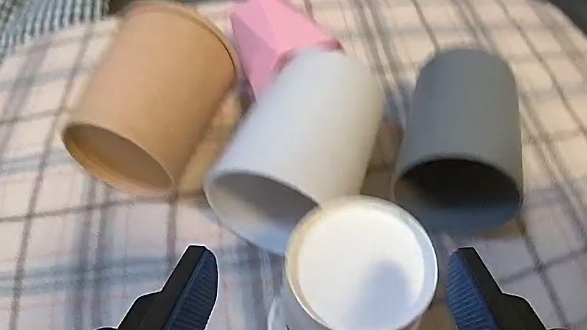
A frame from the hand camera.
Measuring each object's horizontal distance from the right edge of the image, which is farther, the grey cup @ (x=458, y=177) or the white cup @ (x=359, y=266)?
The white cup
If the camera wanted to lean toward the grey cup @ (x=458, y=177), which way would it lean, left or right?
Right
